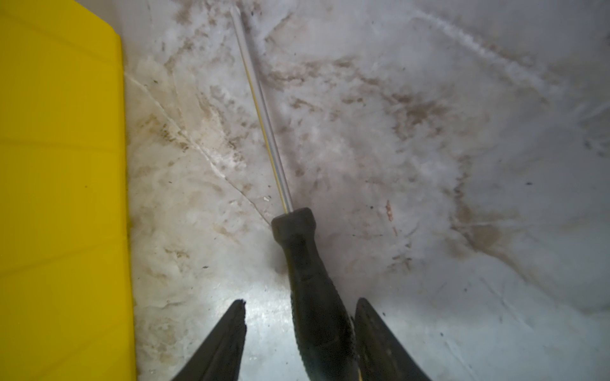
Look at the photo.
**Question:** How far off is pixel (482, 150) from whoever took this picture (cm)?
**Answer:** 9.4 cm

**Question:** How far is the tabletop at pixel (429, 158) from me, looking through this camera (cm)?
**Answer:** 9.8 cm

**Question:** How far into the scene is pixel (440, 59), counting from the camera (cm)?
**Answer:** 9.4 cm

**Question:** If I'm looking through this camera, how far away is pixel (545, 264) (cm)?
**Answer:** 9.3 cm

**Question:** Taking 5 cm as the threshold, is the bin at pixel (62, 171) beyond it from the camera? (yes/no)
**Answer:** yes

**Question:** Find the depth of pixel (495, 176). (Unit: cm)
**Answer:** 9.4 cm

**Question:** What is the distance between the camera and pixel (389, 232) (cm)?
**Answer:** 10.3 cm

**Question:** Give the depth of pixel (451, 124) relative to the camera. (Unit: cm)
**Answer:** 9.5 cm

